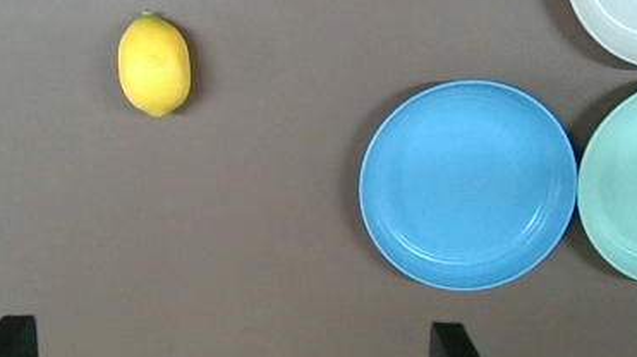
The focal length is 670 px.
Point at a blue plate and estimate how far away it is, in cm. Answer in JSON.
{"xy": [469, 184], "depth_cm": 62.4}
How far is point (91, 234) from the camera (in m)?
0.648
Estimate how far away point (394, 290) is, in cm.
64.8
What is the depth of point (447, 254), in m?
0.633
